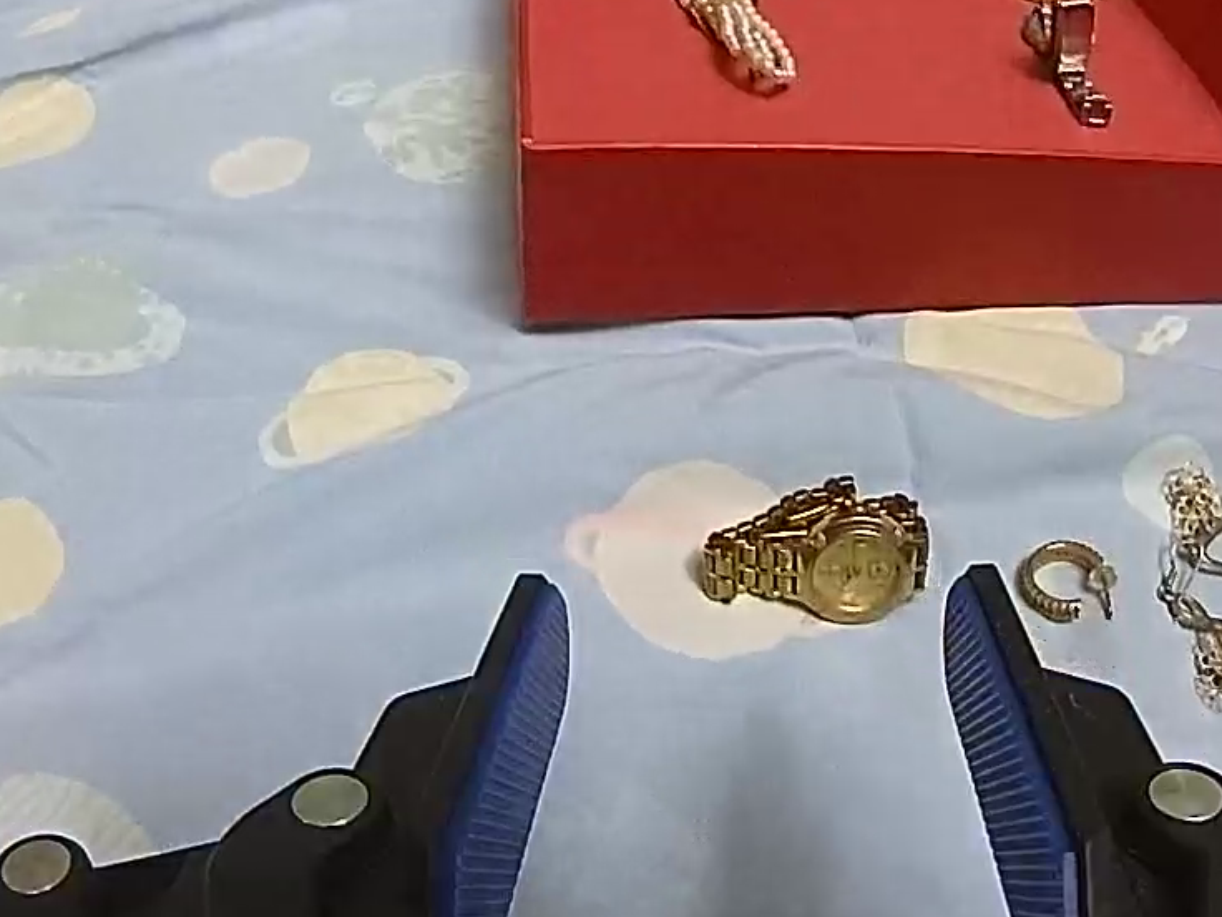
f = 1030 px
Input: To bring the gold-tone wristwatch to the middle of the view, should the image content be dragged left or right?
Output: Left
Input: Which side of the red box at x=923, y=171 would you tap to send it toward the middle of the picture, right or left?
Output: Right
